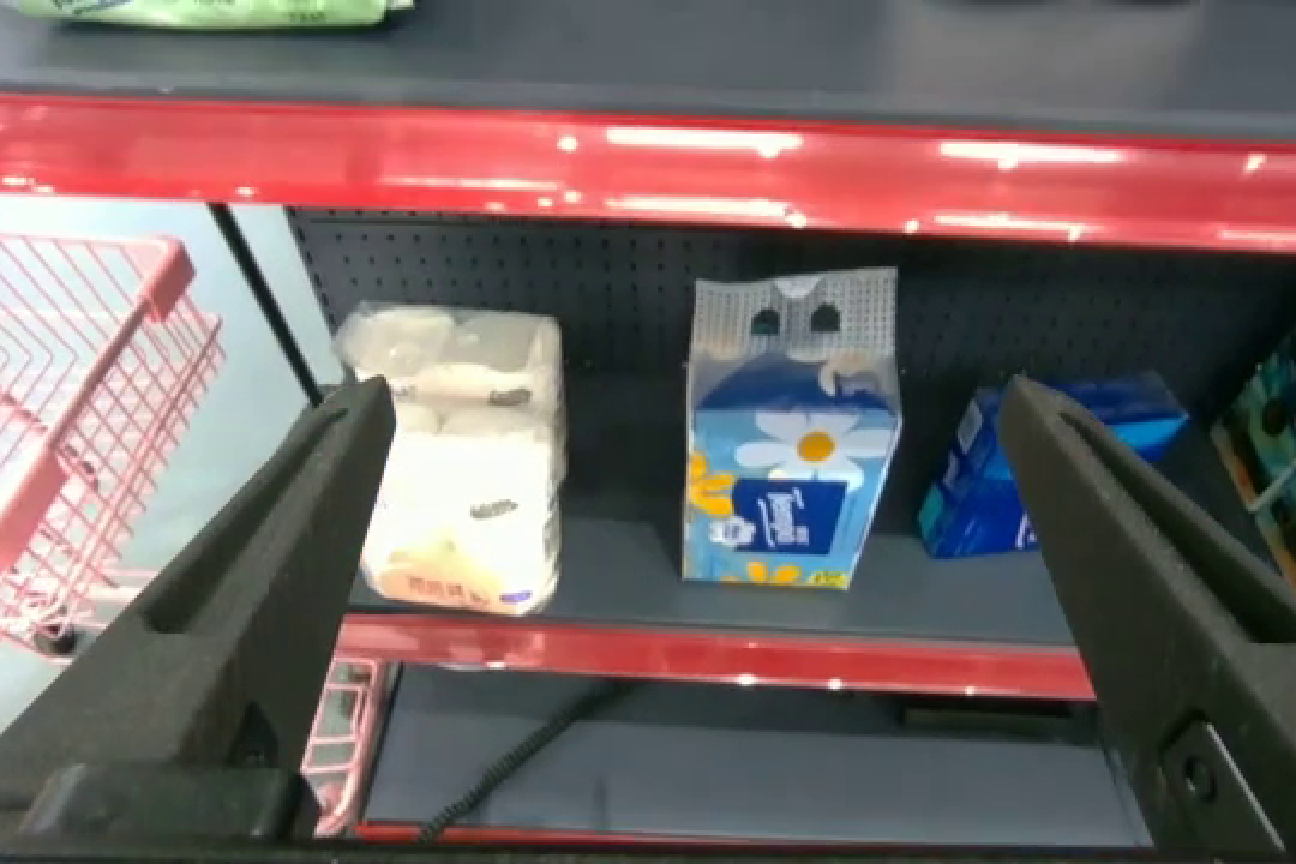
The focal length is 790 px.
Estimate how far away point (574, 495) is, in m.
0.700
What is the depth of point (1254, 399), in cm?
69.5
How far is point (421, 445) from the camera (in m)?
0.543
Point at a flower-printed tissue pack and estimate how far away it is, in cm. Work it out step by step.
Position in the image: (790, 361)
Endpoints: (690, 423), (898, 430)
Size in pixels = √((898 - 690)² + (430 - 423)²) = 208 px
True size ≈ 13.2 cm
Distance = focal length · true size / size in pixels = 790 · 13.2 / 208 = 50.1 cm
